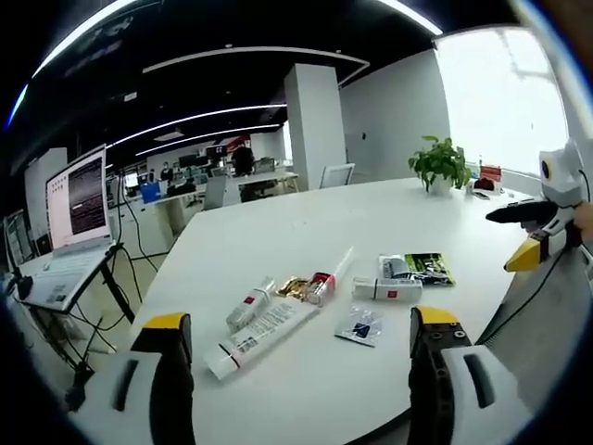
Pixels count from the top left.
depth reading for the point at column 241, row 206: 105 cm
the small red-labelled tube at column 250, row 304 distance from lens: 28 cm
nearer of the white table at column 278, row 222 and the small sachet at column 359, row 326: the small sachet
